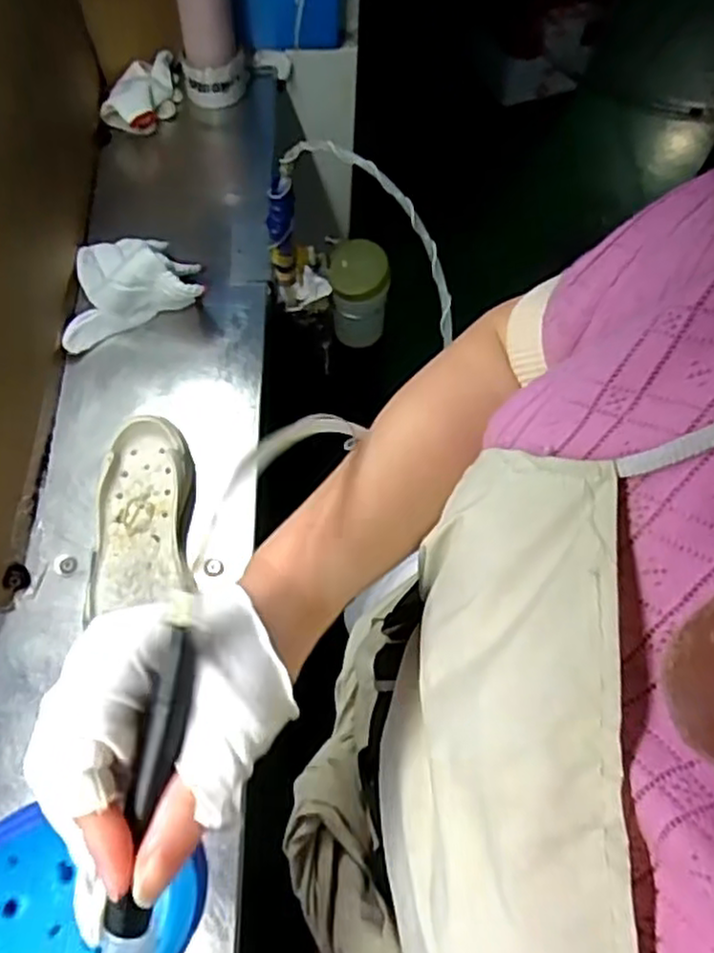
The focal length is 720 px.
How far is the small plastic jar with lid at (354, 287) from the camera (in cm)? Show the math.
Edge pixels: (358, 239), (358, 349)
Actual size ≈ 13.9 cm
Size in the image = 349 - 239 = 110 px
Distance = focal length × actual size / size in the image = 720 × 13.9 / 110 = 91.0 cm
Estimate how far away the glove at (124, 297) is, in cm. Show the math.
Edge pixels: (64, 330), (201, 270)
Actual size ≈ 16.1 cm
Size in the image = √((201 - 64)² + (330 - 270)²) = 150 px
Distance = focal length × actual size / size in the image = 720 × 16.1 / 150 = 77.3 cm
